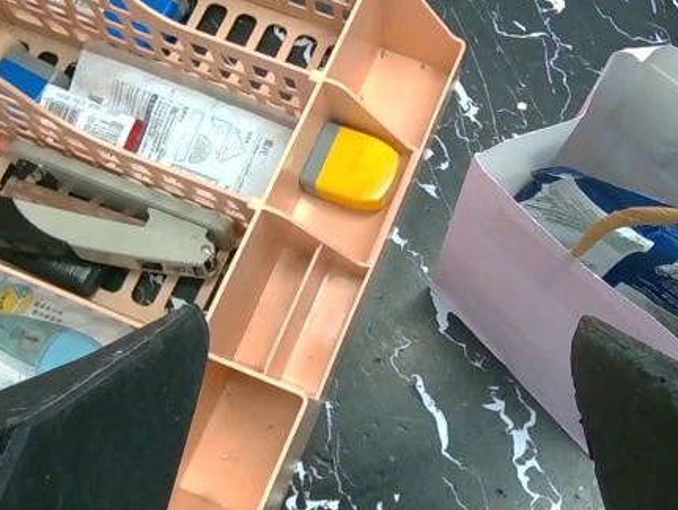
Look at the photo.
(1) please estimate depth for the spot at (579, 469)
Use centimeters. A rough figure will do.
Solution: 37
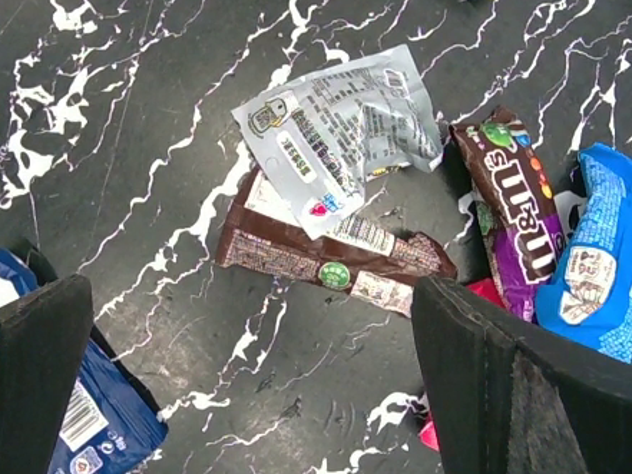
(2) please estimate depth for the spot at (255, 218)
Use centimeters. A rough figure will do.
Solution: 30
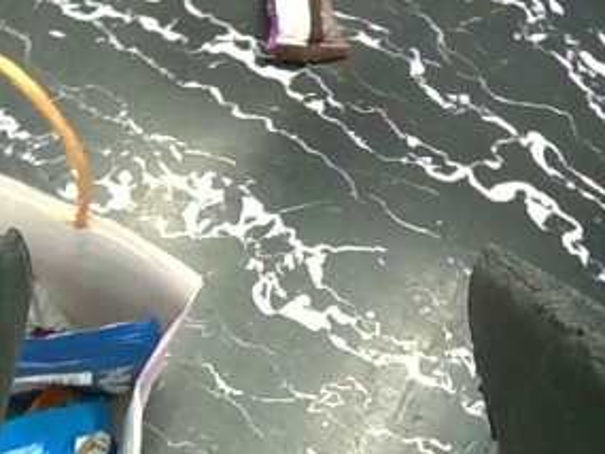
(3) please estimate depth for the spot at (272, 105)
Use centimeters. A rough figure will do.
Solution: 55
